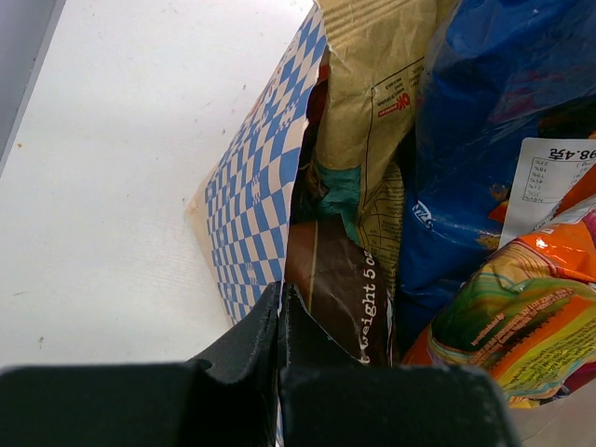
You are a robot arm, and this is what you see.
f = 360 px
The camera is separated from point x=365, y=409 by 3.1 centimetres.
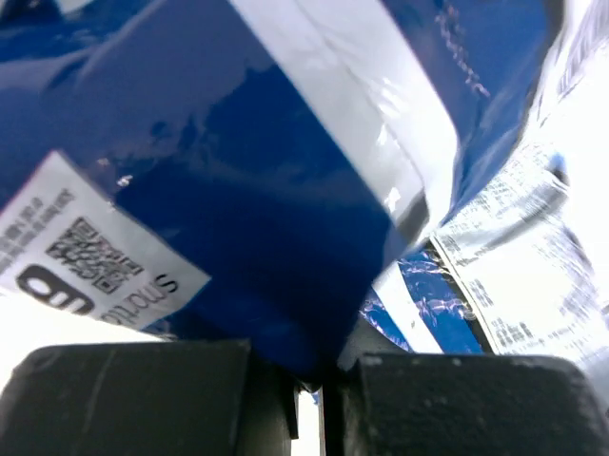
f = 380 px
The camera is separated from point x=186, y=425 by 3.0 centimetres.
